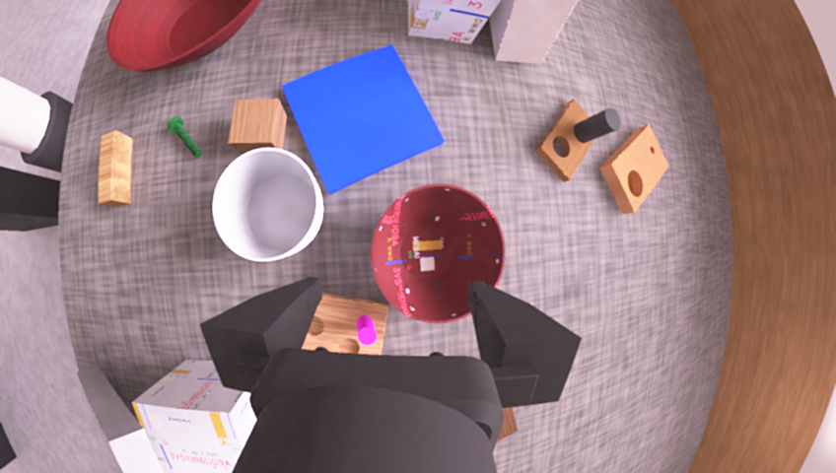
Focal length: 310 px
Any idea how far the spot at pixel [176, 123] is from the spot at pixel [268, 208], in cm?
~12.1 cm
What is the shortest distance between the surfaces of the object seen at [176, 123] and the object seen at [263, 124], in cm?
~3.7 cm
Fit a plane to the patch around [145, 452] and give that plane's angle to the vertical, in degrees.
~34 degrees
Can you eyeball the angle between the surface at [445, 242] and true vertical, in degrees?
~89 degrees
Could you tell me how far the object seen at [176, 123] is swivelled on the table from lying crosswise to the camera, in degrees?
~44 degrees
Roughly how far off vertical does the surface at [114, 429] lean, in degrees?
~0 degrees
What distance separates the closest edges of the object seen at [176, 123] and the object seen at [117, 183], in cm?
~5.1 cm
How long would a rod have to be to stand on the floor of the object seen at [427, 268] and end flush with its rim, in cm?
~4.3 cm
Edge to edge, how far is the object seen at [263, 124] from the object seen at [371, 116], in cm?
~0.6 cm
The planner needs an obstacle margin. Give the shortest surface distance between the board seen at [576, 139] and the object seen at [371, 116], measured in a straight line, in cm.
~9.5 cm
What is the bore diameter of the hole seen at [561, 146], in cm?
~2.3 cm
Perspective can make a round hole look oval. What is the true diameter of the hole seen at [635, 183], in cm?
~3.2 cm
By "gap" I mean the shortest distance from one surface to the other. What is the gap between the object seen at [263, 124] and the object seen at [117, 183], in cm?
~12.4 cm
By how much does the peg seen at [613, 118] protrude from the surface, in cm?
~4.9 cm
